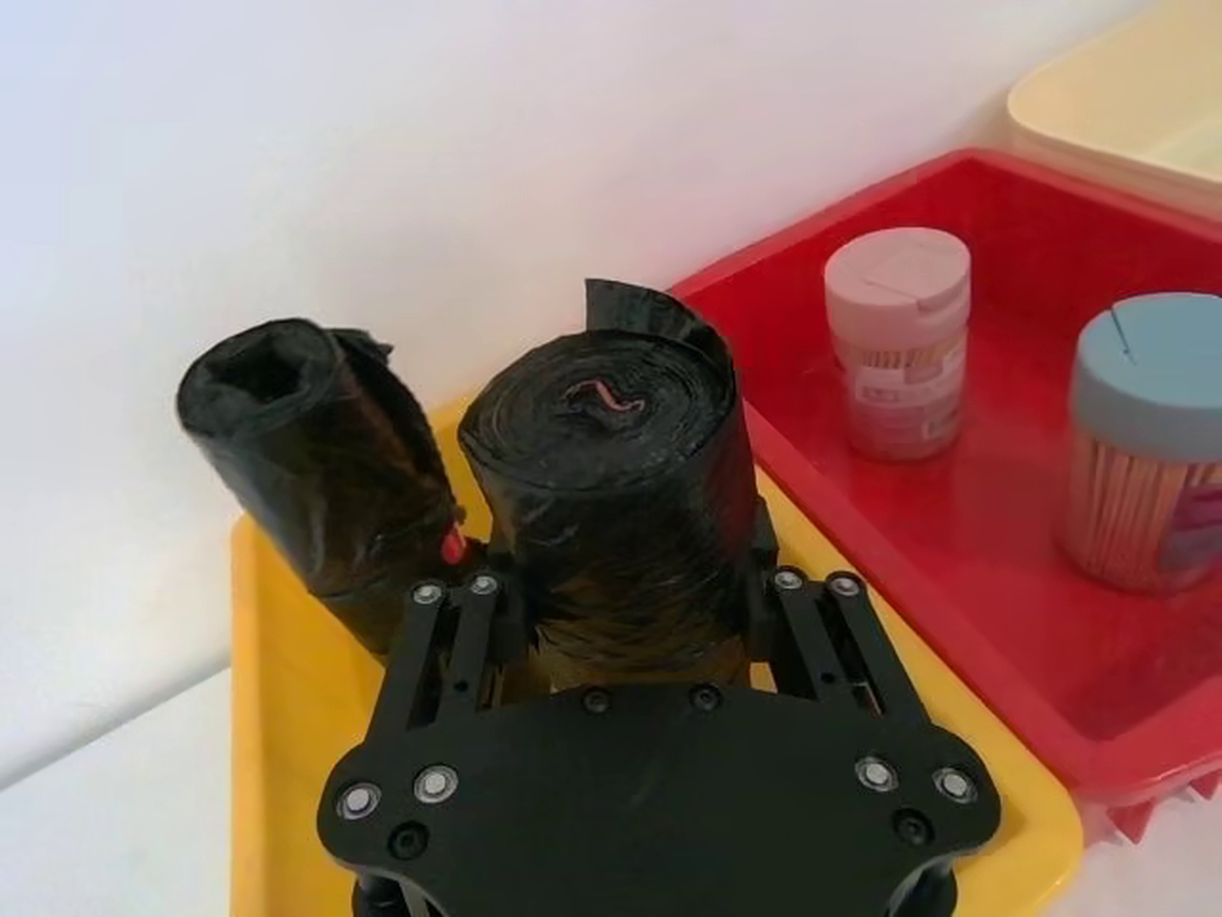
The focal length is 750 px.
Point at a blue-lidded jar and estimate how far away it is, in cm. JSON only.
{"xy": [1146, 469], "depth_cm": 20.5}
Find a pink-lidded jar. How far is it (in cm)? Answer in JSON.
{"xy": [896, 344], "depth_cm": 26.2}
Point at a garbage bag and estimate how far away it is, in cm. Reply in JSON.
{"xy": [611, 480], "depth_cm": 13.1}
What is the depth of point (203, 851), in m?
0.27
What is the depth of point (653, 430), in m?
0.14
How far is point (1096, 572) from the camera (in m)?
0.24
